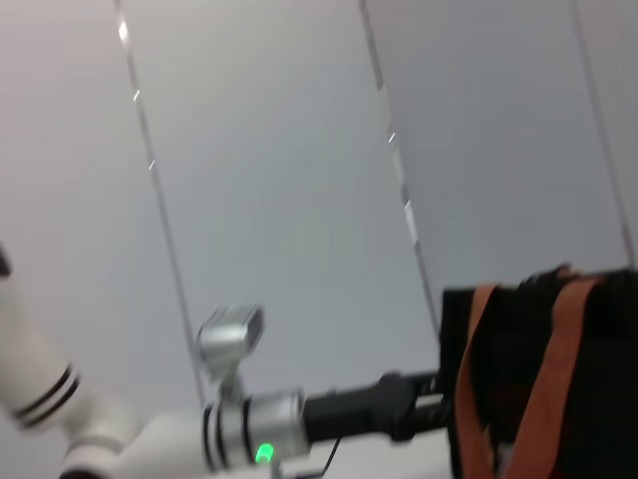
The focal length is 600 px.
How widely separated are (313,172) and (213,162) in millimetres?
164

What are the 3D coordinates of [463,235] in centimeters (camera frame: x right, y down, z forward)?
(21.4, -0.9, 94.1)

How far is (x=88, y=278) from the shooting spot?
2.814ft

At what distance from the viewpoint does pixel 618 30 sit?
63.4cm

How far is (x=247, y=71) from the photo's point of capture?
973mm

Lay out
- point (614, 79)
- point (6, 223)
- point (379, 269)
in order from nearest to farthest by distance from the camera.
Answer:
point (614, 79), point (6, 223), point (379, 269)

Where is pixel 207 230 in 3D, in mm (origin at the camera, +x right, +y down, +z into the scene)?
(-181, -17, 925)

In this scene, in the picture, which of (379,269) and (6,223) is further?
(379,269)

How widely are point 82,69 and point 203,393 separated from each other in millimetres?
504

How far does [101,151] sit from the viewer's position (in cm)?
88.0

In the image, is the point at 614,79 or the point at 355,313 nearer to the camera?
the point at 614,79

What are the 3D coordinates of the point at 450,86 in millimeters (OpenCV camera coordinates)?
(185, -230, 901)

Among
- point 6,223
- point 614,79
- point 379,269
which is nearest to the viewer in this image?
point 614,79

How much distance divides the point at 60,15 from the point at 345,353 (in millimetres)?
662

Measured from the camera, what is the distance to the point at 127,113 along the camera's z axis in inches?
35.34

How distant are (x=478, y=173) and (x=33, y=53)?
65.6 centimetres

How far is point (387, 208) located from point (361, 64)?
25.4 centimetres

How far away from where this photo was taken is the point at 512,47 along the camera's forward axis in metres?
0.774

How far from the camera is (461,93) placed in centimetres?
88.1

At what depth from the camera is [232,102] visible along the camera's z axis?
960mm

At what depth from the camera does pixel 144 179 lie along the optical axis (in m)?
0.897

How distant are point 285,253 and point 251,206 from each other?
0.093 metres
